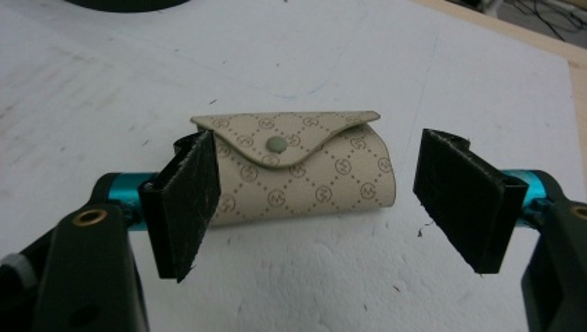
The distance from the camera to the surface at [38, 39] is 0.22 meters.
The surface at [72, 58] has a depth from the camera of 0.21 meters.
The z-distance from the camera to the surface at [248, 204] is 0.15 meters.
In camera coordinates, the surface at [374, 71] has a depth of 0.24 meters.
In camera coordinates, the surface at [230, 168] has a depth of 0.15 meters.
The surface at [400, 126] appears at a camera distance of 0.21 meters.
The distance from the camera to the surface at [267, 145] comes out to 0.15 meters.
